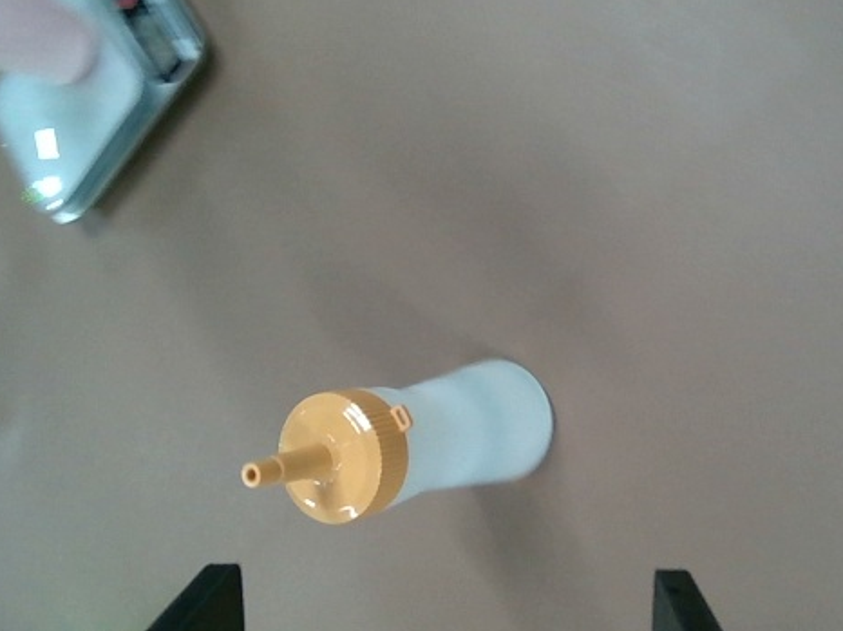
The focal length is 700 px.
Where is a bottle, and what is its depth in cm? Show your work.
Position in the image: (415, 454)
Opposite edges: (384, 388), (411, 498)
Size in pixels = √((411 − 384)² + (498 − 388)²) = 113 px
Real size ≈ 4.9 cm
Distance from the camera = focal length × real size / size in pixels = 700 × 4.9 / 113 = 30.4 cm
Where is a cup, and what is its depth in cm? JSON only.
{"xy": [0, 11], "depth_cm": 47.1}
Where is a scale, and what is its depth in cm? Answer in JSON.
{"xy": [100, 93], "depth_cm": 53.5}
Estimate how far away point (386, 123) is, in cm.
46.1
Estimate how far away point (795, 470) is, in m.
0.35
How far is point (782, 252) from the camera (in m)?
0.35
